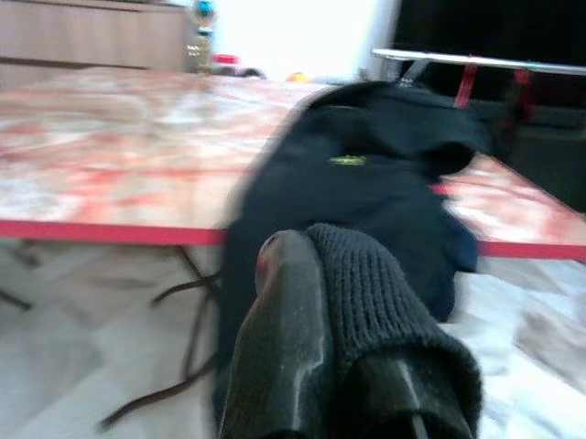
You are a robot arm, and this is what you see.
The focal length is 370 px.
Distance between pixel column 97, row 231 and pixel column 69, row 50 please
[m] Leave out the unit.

1.001

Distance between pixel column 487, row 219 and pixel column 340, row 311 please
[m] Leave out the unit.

0.361

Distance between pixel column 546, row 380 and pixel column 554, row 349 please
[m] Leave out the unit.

0.155

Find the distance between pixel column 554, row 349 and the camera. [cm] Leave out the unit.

118.9

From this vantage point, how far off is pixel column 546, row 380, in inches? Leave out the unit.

42.6

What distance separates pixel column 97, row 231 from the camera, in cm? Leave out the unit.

31.2

